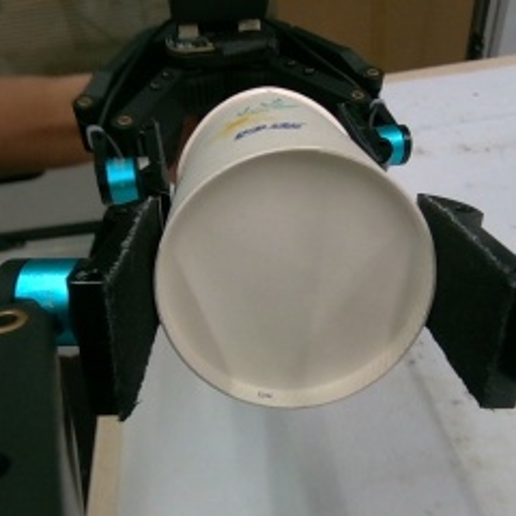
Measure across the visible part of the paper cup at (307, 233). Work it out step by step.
Real size ~ 4.9 cm
Edge pixels: (181, 354), (377, 167)
Size in the image = sqrt((377 - 181)**2 + (354 - 167)**2) = 271 px
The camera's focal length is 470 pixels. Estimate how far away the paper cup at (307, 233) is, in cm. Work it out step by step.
Depth = focal length * real size / size in the image = 470 * 4.9 / 271 = 8.5 cm
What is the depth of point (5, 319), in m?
0.070
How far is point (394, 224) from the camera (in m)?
0.082
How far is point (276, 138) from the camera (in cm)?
8.3
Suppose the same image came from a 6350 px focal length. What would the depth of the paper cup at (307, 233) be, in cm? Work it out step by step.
Depth = focal length * real size / size in the image = 6350 * 4.9 / 271 = 114.8 cm
